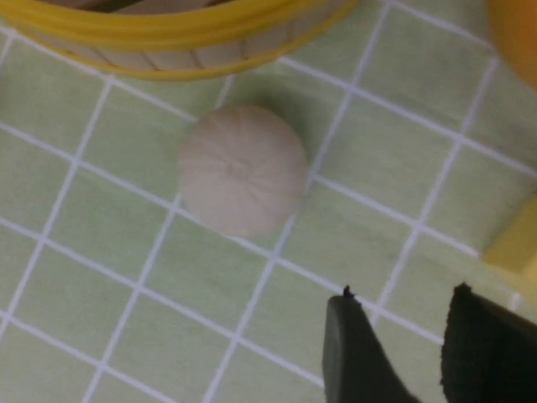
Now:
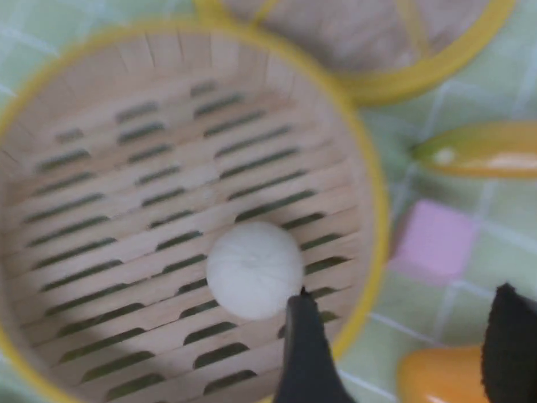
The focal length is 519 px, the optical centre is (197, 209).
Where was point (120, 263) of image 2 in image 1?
out of view
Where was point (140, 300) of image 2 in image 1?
out of view
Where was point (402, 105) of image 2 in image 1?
out of view
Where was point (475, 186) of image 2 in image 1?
out of view
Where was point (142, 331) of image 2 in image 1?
out of view
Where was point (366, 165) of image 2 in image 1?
out of view
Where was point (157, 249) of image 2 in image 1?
out of view
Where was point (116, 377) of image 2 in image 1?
out of view
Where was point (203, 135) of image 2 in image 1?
out of view
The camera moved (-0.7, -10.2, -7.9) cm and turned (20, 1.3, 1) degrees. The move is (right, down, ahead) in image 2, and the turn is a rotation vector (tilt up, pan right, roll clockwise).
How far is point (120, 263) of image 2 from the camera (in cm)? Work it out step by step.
In image 1: out of view, so can't triangulate
Estimated depth ~ 31.8 cm
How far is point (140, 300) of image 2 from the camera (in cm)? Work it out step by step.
In image 1: out of view, so can't triangulate
Estimated depth ~ 30.4 cm
